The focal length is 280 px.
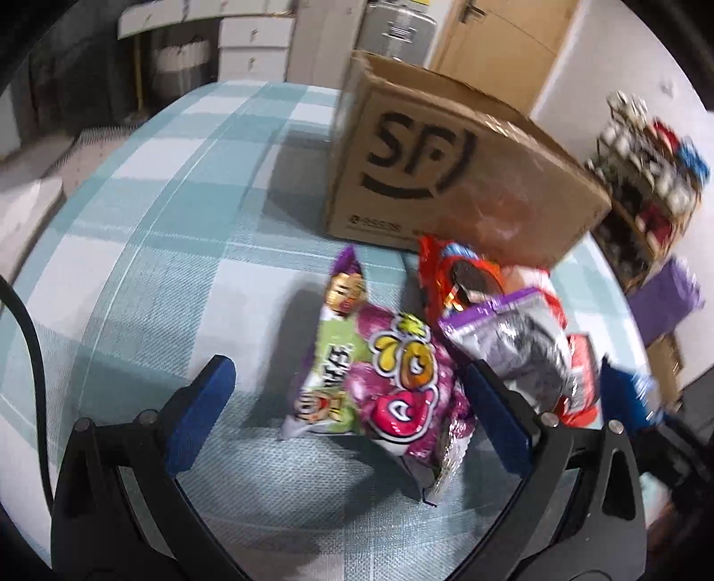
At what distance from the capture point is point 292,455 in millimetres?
115

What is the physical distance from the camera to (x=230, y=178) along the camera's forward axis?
0.743ft

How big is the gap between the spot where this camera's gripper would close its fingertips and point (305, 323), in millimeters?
42

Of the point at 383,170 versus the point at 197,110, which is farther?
the point at 197,110

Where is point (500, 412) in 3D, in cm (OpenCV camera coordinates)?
(5.0, 4.4, 7.5)

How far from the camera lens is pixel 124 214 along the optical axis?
17.4 centimetres

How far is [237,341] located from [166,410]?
81 mm

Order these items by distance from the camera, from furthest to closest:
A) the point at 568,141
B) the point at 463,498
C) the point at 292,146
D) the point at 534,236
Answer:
the point at 568,141
the point at 292,146
the point at 534,236
the point at 463,498

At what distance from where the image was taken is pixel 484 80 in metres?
1.831

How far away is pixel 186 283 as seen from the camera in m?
0.156

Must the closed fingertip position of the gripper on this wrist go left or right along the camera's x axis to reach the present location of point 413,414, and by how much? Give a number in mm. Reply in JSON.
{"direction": "right", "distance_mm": 26}

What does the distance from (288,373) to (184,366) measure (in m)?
0.060

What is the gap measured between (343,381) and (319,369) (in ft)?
0.037

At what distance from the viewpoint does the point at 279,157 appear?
26.2 cm

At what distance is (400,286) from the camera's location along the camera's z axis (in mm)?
195

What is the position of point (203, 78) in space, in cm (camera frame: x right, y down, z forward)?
(-98.2, -134.1, 125.6)

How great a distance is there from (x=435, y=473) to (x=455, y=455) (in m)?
0.013

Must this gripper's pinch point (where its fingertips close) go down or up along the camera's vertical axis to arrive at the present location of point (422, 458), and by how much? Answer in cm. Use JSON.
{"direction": "down", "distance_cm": 4.2}

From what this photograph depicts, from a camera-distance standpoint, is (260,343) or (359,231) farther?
(359,231)

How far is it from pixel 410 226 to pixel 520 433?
15.5 centimetres

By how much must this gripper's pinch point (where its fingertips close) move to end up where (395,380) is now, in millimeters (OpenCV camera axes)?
(20, 9, -17)

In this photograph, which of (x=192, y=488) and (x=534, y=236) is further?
(x=534, y=236)

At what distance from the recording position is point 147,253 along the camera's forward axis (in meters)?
0.160

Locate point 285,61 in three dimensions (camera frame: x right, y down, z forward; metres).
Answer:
(-0.384, -1.283, 1.200)

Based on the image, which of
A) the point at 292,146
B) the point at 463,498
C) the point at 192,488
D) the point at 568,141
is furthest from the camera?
the point at 568,141

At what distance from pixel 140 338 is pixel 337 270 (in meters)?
0.126

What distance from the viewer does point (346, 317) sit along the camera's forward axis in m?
0.127
